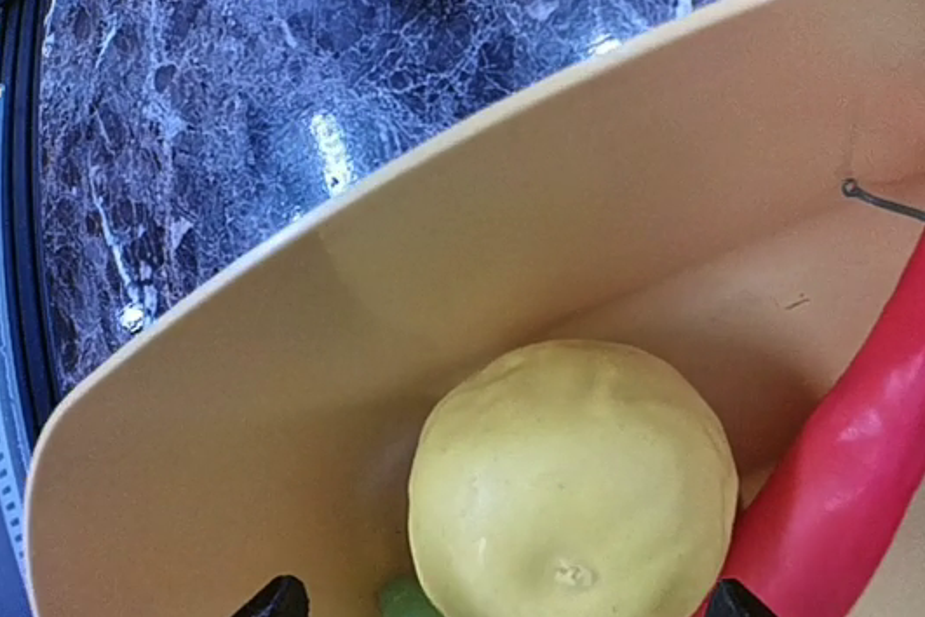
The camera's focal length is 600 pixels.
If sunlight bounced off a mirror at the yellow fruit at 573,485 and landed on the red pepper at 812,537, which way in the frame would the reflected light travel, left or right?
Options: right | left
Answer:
right
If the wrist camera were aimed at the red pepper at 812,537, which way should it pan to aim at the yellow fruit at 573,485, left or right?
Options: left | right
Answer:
left
